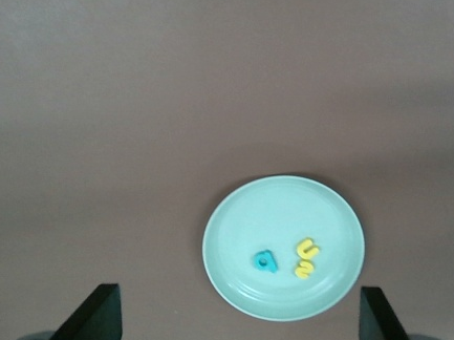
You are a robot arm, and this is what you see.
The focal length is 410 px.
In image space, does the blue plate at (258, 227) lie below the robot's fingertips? No.
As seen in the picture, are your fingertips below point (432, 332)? No.
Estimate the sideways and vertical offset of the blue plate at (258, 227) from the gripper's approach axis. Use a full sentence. In the gripper's own frame, pointing the fingers straight at the blue plate at (258, 227) calls for a shift of 0.2 cm left and 8.0 cm down.
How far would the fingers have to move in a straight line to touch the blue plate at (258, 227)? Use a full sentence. The blue plate at (258, 227) is located 34.9 cm from the end effector's fingertips.
